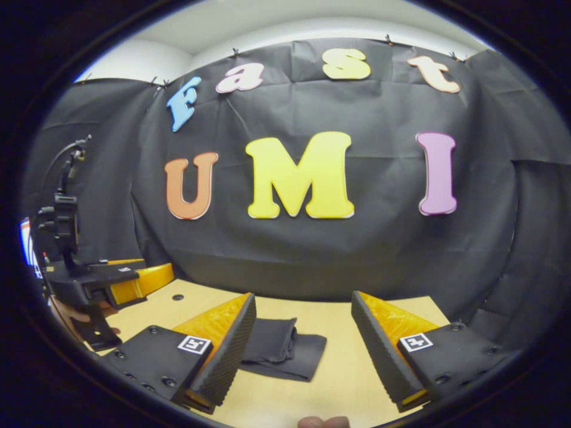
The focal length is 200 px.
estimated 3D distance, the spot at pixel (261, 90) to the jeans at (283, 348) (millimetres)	974
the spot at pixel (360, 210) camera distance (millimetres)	540
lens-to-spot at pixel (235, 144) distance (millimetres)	655
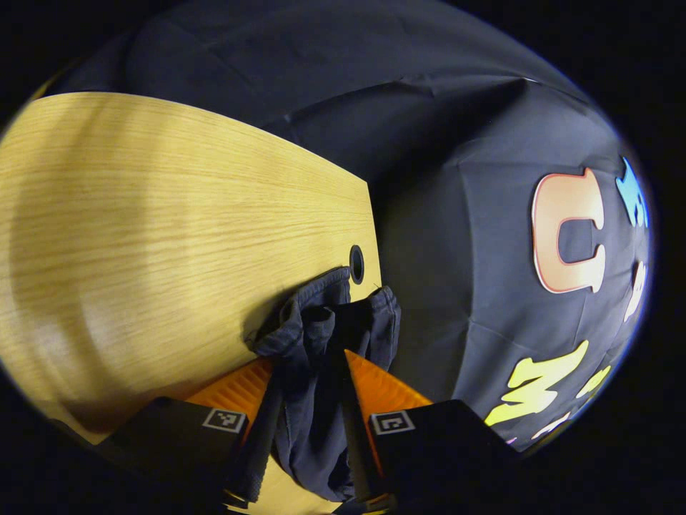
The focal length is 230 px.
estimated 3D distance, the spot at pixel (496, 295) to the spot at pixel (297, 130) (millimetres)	572
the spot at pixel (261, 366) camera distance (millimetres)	108
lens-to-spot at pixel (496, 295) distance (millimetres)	367
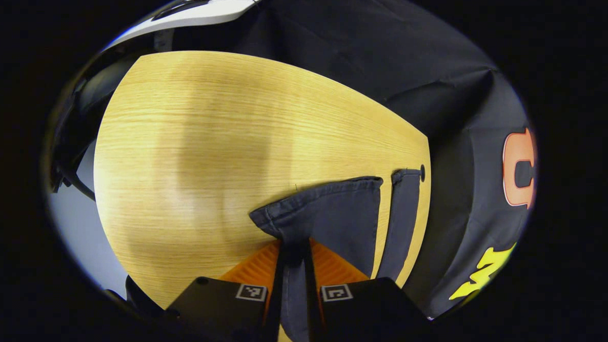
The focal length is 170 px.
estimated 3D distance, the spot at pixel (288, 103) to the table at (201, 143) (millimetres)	92
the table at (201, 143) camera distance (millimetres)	103
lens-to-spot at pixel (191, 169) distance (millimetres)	98
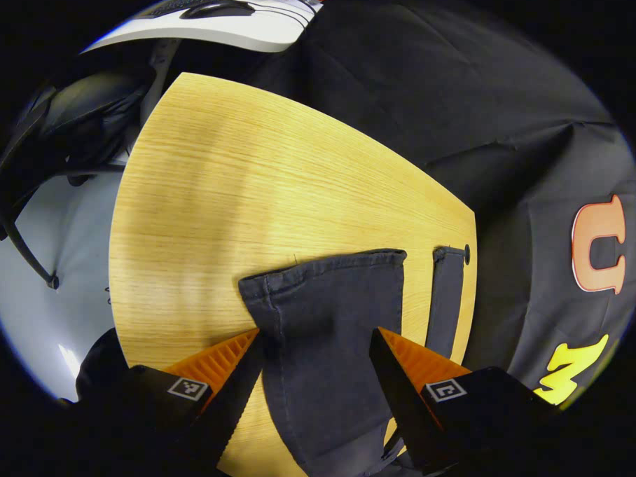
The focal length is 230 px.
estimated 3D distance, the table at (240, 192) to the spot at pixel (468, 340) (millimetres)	756
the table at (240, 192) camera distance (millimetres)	141
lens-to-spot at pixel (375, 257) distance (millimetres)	208
